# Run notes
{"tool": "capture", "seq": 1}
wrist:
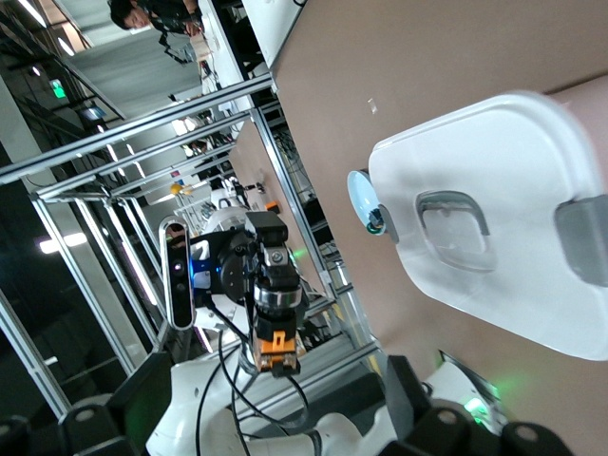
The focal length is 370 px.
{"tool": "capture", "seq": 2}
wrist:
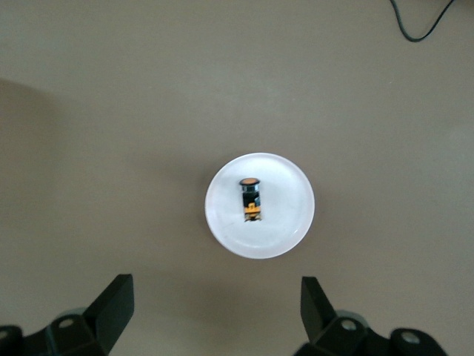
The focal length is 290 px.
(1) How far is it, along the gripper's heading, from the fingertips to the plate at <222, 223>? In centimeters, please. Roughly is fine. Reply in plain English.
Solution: The plate at <222, 223> is 34 centimetres ahead.
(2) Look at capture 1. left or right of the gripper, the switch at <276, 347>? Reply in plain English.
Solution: Should be left.
